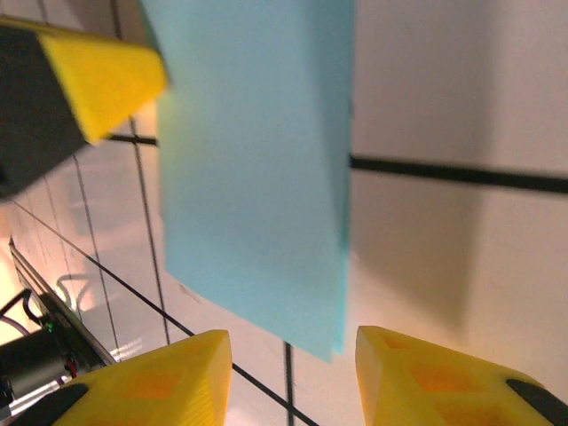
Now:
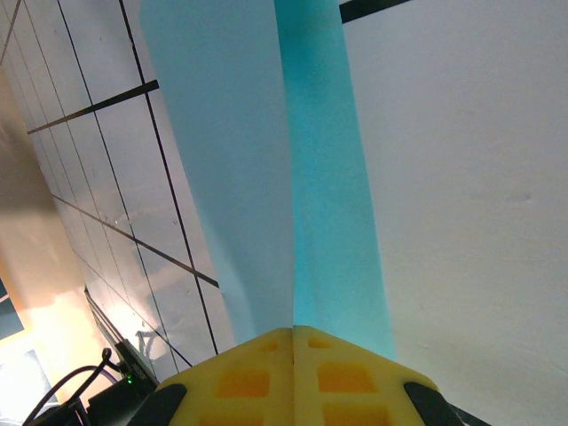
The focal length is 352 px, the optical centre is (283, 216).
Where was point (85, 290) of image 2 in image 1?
[10, 243]
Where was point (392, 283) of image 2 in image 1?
[372, 13]
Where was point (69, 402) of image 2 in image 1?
out of view
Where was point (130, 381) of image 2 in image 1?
[50, 330]
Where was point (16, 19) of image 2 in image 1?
out of view
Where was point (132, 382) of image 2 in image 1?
[53, 330]
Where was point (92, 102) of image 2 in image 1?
out of view
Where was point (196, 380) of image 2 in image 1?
on the gripper
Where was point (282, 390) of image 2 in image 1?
on the gripper
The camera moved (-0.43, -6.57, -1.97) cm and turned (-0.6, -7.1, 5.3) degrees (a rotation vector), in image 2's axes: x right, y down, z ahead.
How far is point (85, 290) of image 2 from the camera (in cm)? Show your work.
Match in image 1: (10, 243)
Lens distortion: small
Without the rotation = (10, 243) rotated by (0.6, 7.1, -5.3) degrees = (77, 258)
Disparity in y = 258 - 290 = -32 px
Pixels from centre = 258 - 216 = 42 px
Depth = (focal length · move down - pixels from centre · move ahead) / disparity = (352 · (-6.57) - 42 · (-1.97)) / (-32) = (-2312.64 - (-82.74)) / (-32) = -2229.9 / (-32) = 69.7 cm
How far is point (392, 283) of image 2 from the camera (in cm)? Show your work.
Match in image 1: (372, 13)
Lens distortion: small
Without the rotation = (372, 13) rotated by (0.6, 7.1, -5.3) degrees = (400, -9)
Disparity in y = -9 - 283 = -292 px
Pixels from centre = -9 - 216 = -225 px
Depth = (focal length · move down - pixels from centre · move ahead) / disparity = (352 · (-6.57) - (-225) · (-1.97)) / (-292) = (-2312.64 - 443.25) / (-292) = -2755.89 / (-292) = 9.4 cm
